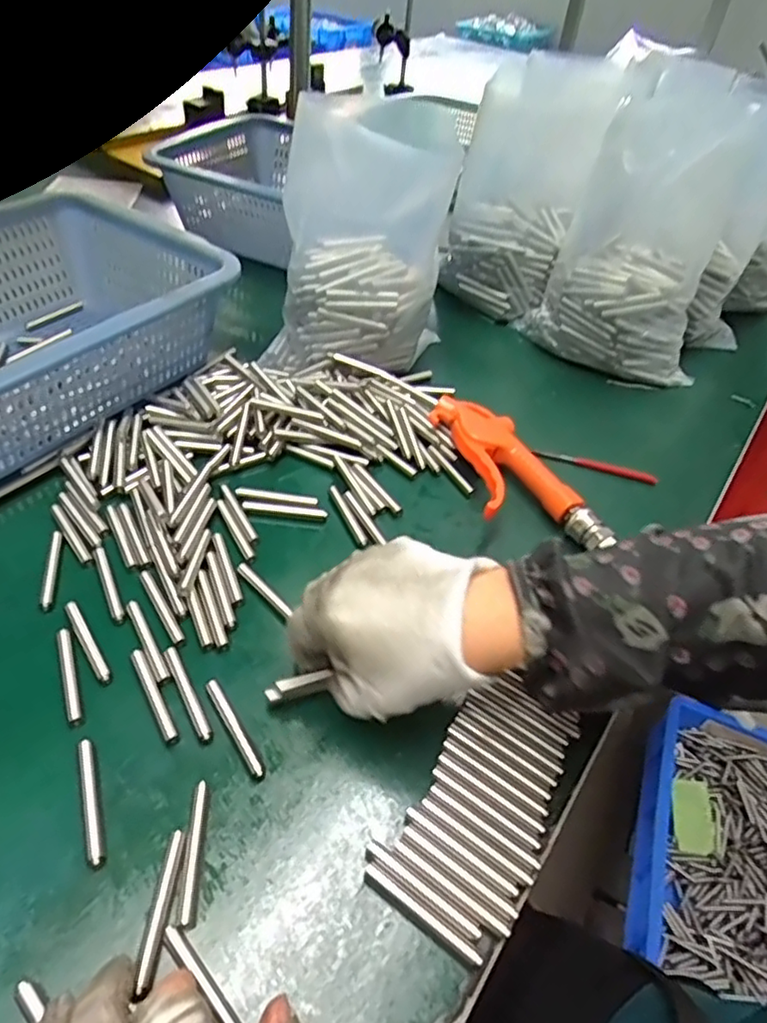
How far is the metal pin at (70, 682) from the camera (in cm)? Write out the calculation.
Edge pixels: (62, 628), (75, 725)
True size ≈ 5.3 cm
Apparent size = √((75 - 62)² + (725 - 628)²) = 98 px
Focal length ≈ 620 px
Depth = focal length × true size / apparent size = 620 × 5.3 / 98 = 33.5 cm
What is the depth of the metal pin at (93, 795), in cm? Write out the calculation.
Edge pixels: (85, 738), (96, 869)
True size ≈ 6.2 cm
Apparent size = √((96 - 85)² + (869 - 738)²) = 131 px
Depth = focal length × true size / apparent size = 620 × 6.2 / 131 = 29.3 cm
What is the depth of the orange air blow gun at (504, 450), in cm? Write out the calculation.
Edge pixels: (446, 395), (587, 549)
True size ≈ 15.5 cm
Apparent size = √((587 - 446)² + (549 - 395)²) = 209 px
Depth = focal length × true size / apparent size = 620 × 15.5 / 209 = 46.0 cm
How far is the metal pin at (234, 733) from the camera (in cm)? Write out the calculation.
Edge pixels: (208, 680), (262, 779)
True size ≈ 5.8 cm
Apparent size = √((262 - 208)² + (779 - 680)²) = 113 px
Depth = focal length × true size / apparent size = 620 × 5.8 / 113 = 31.8 cm
